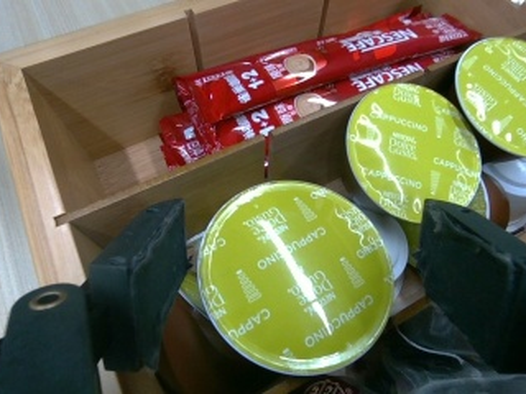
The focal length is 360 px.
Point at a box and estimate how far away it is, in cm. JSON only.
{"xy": [83, 94], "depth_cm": 15.4}
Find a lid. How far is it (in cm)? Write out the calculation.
Position in the image: (296, 266)
Opposite edges: (295, 181), (295, 373)
Span in pixels = 373 - 181 = 192 px
True span ≈ 5.1 cm
Distance = focal length · true span / span in pixels = 360 · 5.1 / 192 = 9.6 cm
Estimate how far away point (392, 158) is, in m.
0.123
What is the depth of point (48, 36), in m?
0.243
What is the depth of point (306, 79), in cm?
15.6
